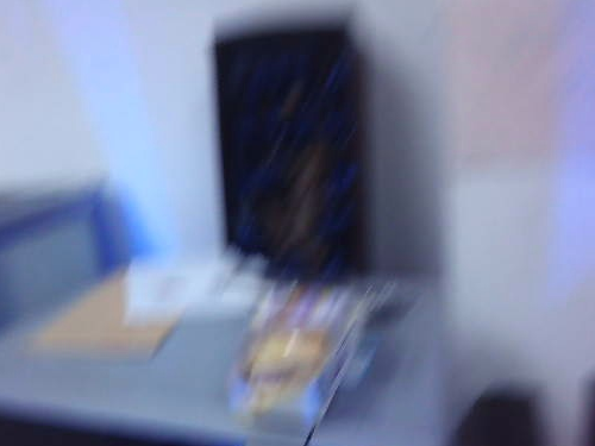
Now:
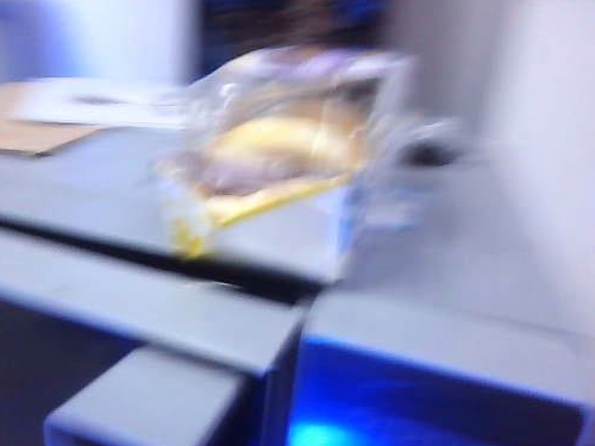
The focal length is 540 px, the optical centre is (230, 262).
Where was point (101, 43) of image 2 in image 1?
[156, 217]
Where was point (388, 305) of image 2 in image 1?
[351, 426]
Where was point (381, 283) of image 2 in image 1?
[349, 413]
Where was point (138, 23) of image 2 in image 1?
[182, 200]
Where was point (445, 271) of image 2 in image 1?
[384, 400]
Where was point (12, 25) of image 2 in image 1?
[92, 220]
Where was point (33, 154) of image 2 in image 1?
[149, 348]
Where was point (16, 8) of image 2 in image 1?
[93, 208]
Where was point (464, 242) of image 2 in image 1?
[399, 376]
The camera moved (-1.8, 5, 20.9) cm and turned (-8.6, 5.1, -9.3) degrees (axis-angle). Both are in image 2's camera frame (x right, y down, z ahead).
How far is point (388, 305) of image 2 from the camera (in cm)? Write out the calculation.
Match in image 1: (351, 426)
Lens distortion: small
Without the rotation = (351, 426) rotated by (8.6, -5.1, 9.3) degrees = (278, 352)
Shift in x = 278 - 388 = -110 px
Pixels from centre = 278 - 230 = 48 px
Depth = (focal length * move right - pixels from centre * move ahead) / shift = (540 * (-1.8) - 48 * 20.9) / (-110) = (-972 - 1003.2) / (-110) = -1975.2 / (-110) = 18.0 cm
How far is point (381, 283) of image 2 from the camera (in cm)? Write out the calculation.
Match in image 1: (349, 413)
Lens distortion: small
Without the rotation = (349, 413) rotated by (8.6, -5.1, 9.3) degrees = (278, 340)
Shift in x = 278 - 381 = -103 px
Pixels from centre = 278 - 230 = 48 px
Depth = (focal length * move right - pixels from centre * move ahead) / shift = (540 * (-1.8) - 48 * 20.9) / (-103) = (-972 - 1003.2) / (-103) = -1975.2 / (-103) = 19.2 cm
